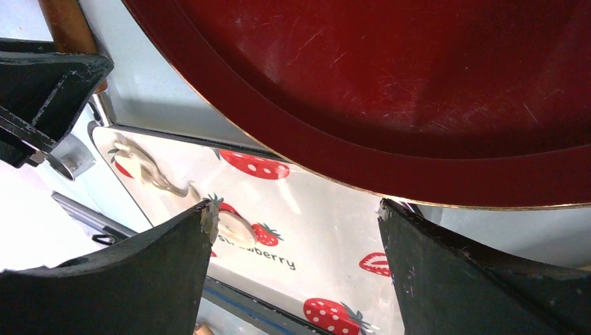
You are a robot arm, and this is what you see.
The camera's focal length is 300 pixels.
axial distance tip to the red plate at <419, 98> (millimetres) ... 32
depth at the white strawberry-print tray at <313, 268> (millimetres) ... 300
fingertip plane to the brown wooden handle at <70, 31> (millimetres) ... 139
